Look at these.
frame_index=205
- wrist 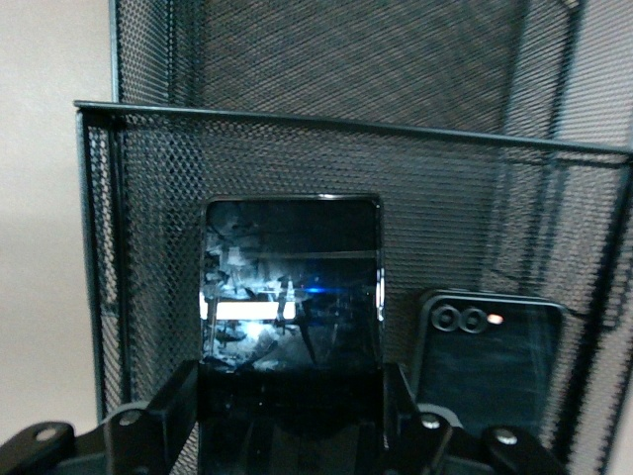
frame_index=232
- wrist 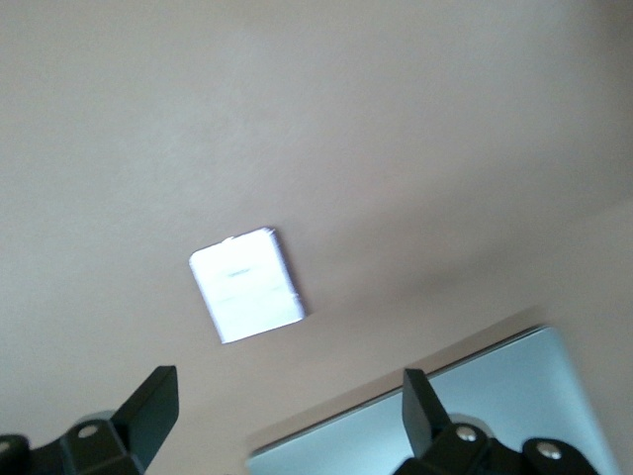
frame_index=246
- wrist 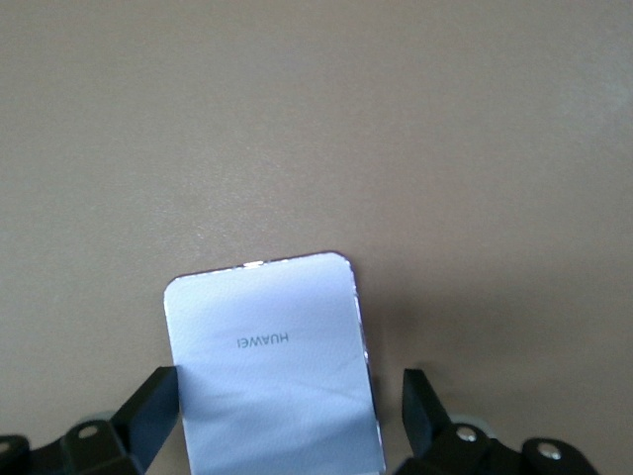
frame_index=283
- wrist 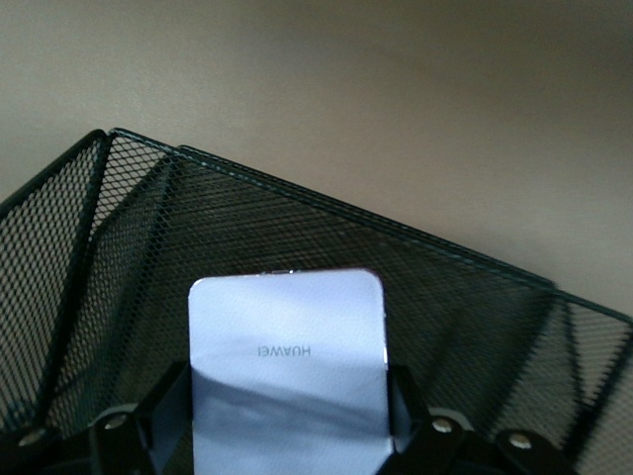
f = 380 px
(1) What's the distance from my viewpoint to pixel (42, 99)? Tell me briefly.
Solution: The depth is 22.2cm.
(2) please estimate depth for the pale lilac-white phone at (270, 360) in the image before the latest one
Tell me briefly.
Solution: Close to 14.6cm.
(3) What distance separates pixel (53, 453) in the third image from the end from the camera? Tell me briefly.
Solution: Roughly 10.3cm from the viewpoint.
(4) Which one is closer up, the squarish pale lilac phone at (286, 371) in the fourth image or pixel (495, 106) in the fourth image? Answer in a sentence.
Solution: The squarish pale lilac phone at (286, 371) in the fourth image is closer to the camera.
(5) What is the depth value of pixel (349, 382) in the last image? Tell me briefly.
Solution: Somewhere near 13.9cm.
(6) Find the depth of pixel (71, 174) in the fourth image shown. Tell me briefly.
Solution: 17.8cm, roughly.
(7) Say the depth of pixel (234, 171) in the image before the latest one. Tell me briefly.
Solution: Close to 16.6cm.
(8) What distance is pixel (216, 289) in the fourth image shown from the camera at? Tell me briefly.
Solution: 14.4cm, roughly.
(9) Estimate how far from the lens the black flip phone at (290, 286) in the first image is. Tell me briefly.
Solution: Looks like 15.2cm.
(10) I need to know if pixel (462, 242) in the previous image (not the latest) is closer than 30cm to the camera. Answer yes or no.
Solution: Yes.
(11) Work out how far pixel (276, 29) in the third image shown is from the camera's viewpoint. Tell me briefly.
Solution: Maybe 16.9cm.
